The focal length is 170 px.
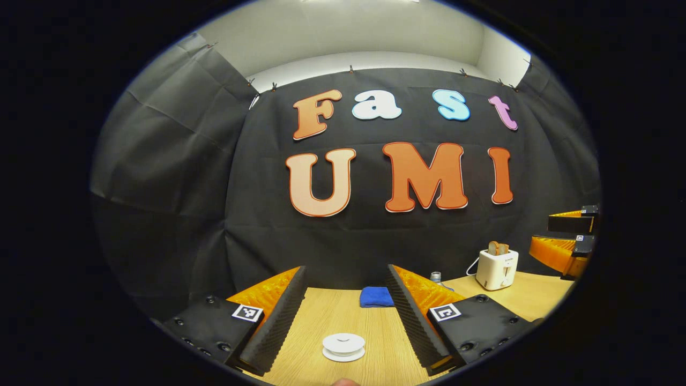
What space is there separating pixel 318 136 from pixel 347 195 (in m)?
0.35

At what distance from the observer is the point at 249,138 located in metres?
0.79

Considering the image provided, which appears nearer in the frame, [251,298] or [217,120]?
[251,298]

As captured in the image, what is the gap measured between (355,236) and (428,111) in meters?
0.75

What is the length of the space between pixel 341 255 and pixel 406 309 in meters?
0.63

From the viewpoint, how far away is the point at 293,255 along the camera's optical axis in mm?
691

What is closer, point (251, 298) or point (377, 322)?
point (251, 298)

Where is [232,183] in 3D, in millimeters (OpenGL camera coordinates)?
(-558, 74, -724)

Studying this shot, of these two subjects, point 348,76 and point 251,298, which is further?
point 348,76

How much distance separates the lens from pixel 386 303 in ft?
1.56

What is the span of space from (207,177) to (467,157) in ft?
3.77

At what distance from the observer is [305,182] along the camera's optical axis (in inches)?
28.27

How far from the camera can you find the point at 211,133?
1.905ft

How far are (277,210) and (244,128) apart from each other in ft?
2.00

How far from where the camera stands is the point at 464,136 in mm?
606

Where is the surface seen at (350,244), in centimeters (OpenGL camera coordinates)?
(2.5, -22.3, -67.3)

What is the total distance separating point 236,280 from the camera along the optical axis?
62.8 cm

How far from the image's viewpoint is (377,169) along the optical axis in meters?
0.68

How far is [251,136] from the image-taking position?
792 millimetres

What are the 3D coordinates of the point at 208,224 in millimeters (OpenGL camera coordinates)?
(-584, -138, -557)

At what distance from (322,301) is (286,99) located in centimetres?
116.9

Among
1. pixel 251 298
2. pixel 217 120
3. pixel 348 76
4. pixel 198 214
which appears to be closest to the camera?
pixel 251 298

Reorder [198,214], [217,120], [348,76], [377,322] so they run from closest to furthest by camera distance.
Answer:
[377,322]
[198,214]
[217,120]
[348,76]
